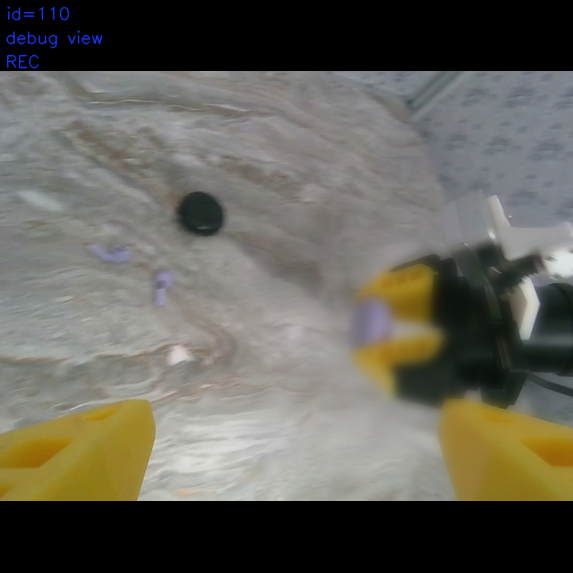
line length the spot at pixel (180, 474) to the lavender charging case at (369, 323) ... 201 mm.
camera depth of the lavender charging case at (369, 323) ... 251 mm.
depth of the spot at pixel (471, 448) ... 77 mm.
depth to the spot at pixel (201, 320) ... 345 mm.
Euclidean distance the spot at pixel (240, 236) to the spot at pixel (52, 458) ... 351 mm.
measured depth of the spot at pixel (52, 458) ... 62 mm.
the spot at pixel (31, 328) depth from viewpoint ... 268 mm.
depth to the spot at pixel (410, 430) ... 446 mm.
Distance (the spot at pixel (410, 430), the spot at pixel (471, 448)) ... 413 mm.
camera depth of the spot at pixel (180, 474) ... 291 mm.
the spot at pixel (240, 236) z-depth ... 401 mm.
